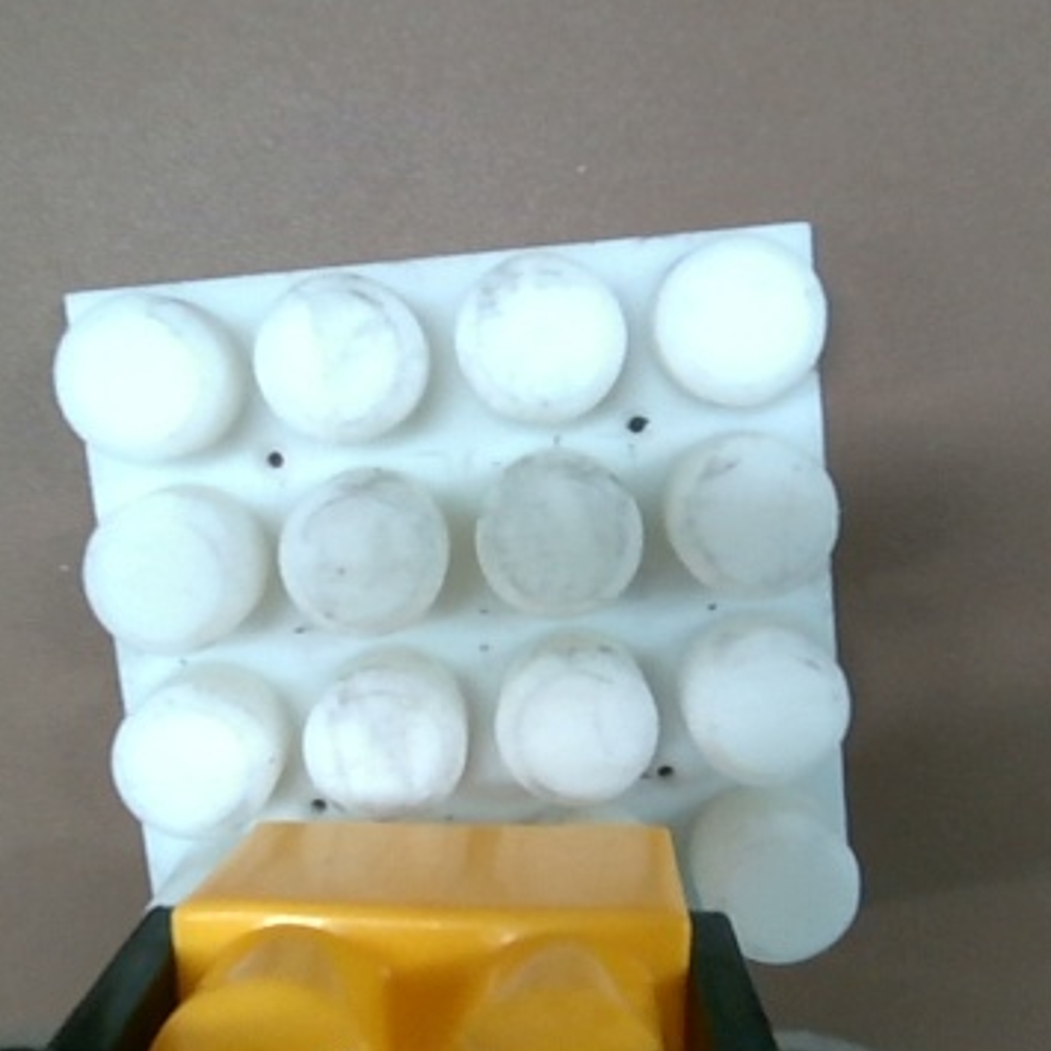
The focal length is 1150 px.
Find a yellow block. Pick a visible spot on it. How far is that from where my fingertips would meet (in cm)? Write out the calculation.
Where the fingertips would meet: at (437, 962), depth ≈ 16.4 cm
Yellow block: at (457, 996), depth ≈ 13.6 cm
Ahead = object depth - fingertip depth = 13.6 - 16.4 = -2.8 cm
Right of the fingertips ≈ 0.4 cm
Down from the fingertips ≈ -0.6 cm
Distance = √(ahead² + right² + down²) = √((-2.8)² + 0.4² + (-0.6)²) = 2.9 cm
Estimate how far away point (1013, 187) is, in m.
0.200
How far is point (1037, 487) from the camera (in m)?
0.207
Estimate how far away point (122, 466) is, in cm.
20.0
